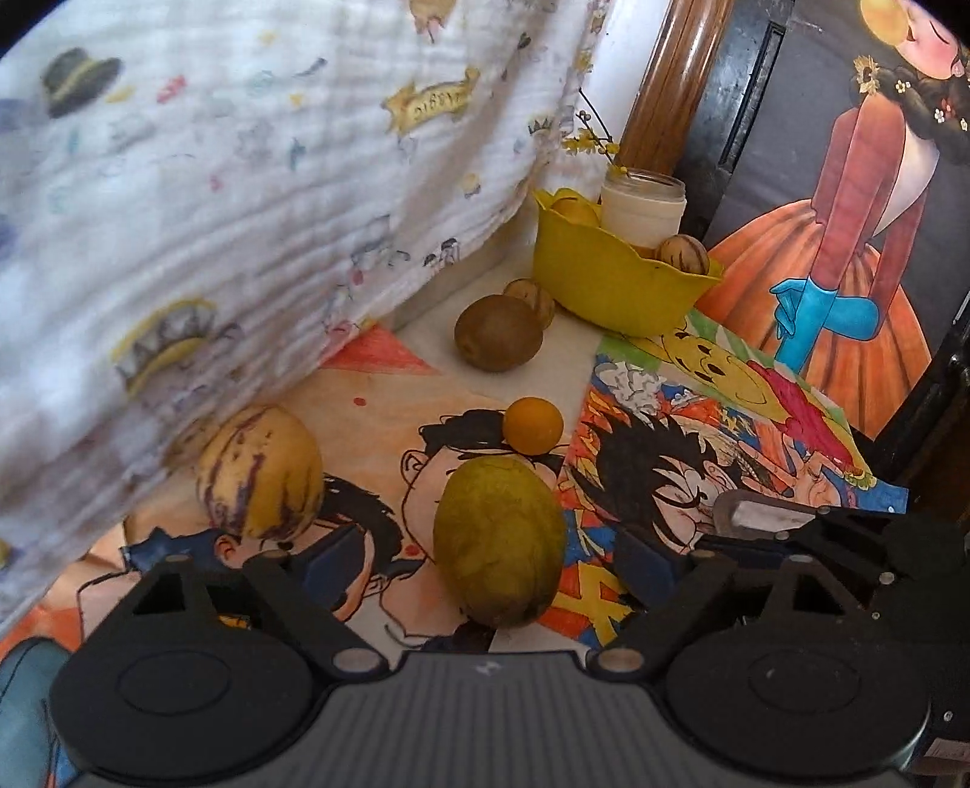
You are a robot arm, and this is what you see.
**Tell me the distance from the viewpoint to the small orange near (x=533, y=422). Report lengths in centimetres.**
24.5cm

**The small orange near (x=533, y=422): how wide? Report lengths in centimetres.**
3.5cm

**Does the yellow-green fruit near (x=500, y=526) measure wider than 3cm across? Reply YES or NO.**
YES

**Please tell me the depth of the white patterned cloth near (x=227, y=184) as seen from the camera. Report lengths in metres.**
0.090m

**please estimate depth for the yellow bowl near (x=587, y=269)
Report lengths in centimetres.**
37.2cm

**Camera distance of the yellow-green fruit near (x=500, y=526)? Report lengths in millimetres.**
152mm

